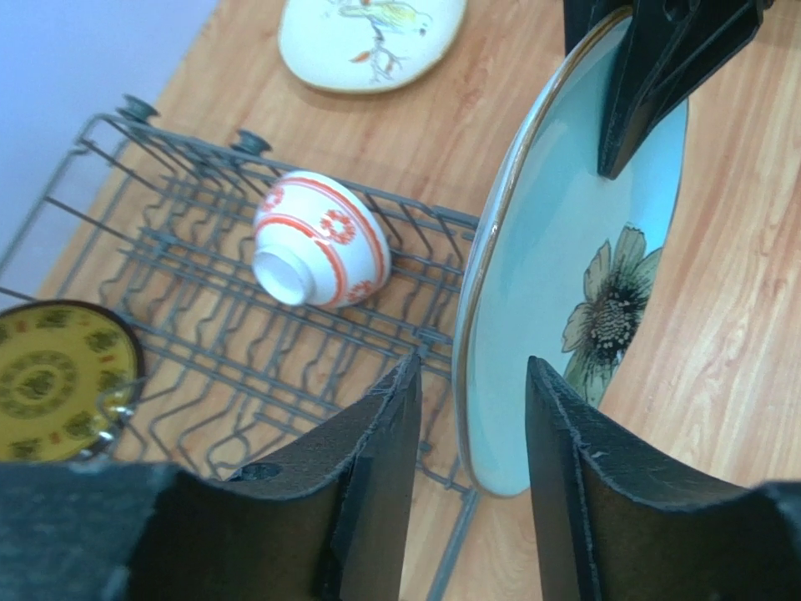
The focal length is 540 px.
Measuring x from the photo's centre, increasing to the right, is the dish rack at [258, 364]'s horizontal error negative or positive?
negative
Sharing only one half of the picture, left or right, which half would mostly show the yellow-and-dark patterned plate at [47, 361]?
left
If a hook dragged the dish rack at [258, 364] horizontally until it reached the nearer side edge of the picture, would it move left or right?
left
